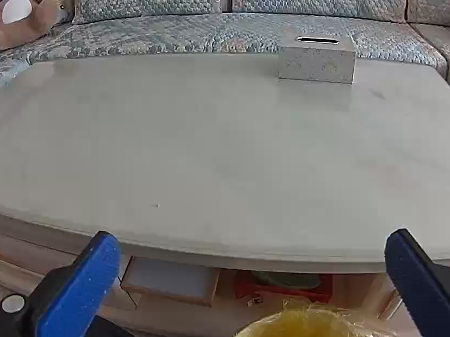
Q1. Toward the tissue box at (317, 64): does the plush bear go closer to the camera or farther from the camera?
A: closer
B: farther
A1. A

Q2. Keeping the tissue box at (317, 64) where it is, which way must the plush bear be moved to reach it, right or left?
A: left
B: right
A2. B

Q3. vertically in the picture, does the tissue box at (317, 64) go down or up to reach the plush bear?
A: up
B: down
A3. A

